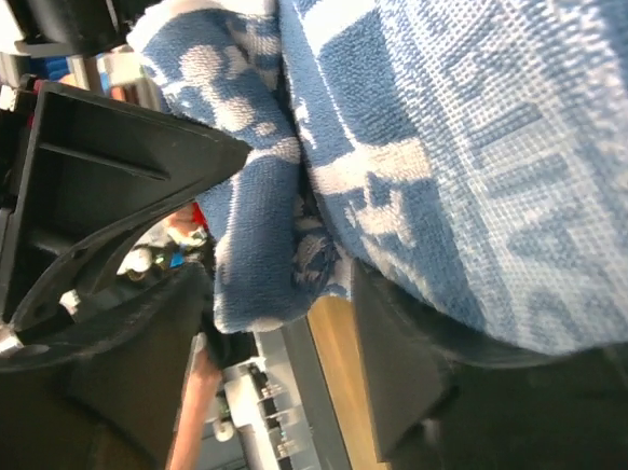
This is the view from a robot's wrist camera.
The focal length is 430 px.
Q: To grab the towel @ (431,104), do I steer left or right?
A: Right, as far as I can tell.
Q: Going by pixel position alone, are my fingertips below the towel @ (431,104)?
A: Yes.
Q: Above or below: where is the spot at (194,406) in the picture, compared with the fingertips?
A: The spot at (194,406) appears below the fingertips in the picture.
